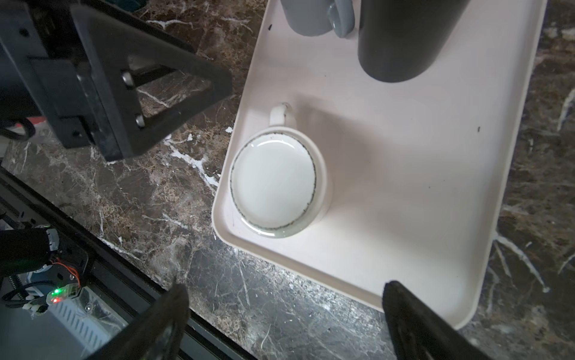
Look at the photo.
Prompt: Check whether the width of the mug at [280, 184] is under 17cm.
A: No
B: Yes
Response: B

Prompt: Tell me: the white tray or the mug at [280, 184], which is nearer the camera?
A: the white tray
B: the mug
Response: B

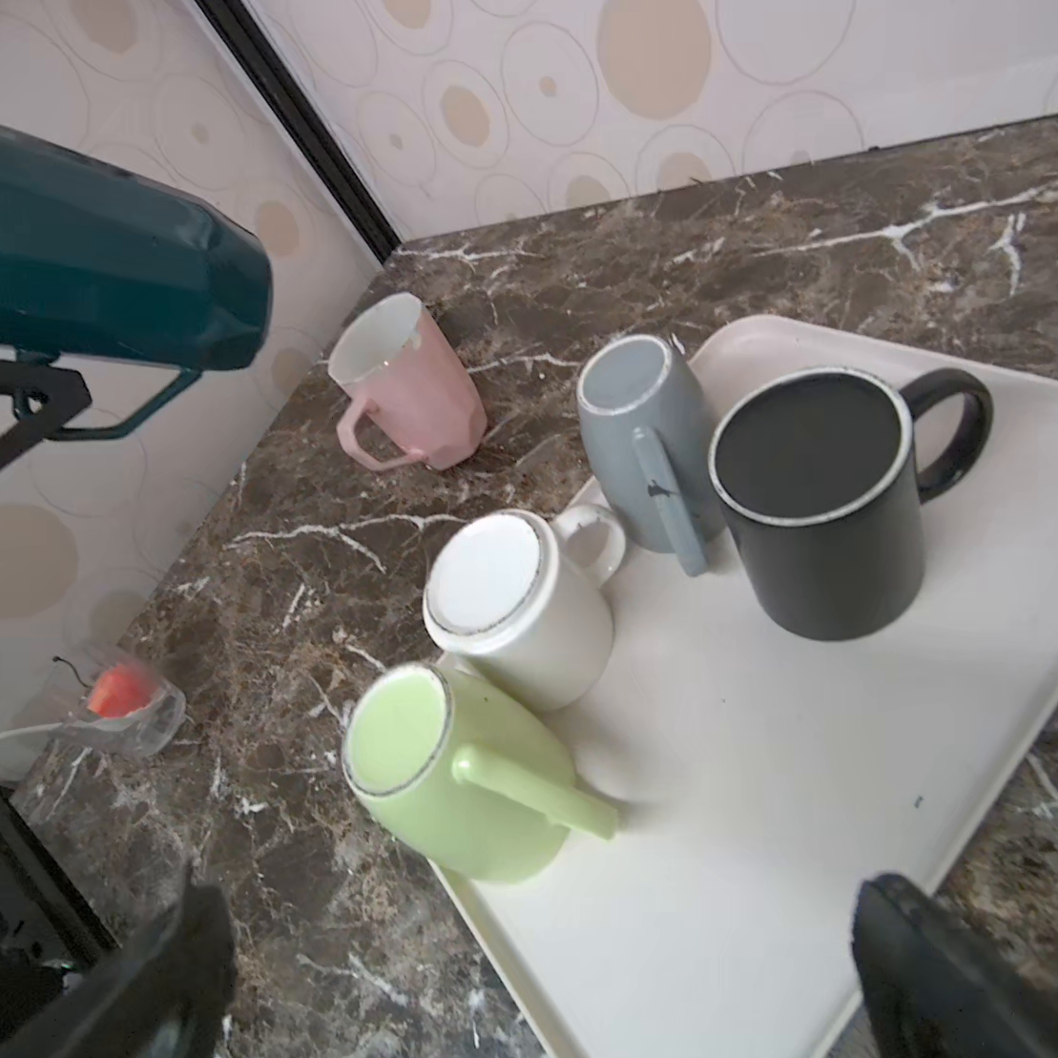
Prompt: Check whether the width of the dark mug at [813, 460] is under 5cm.
A: No
B: Yes
Response: A

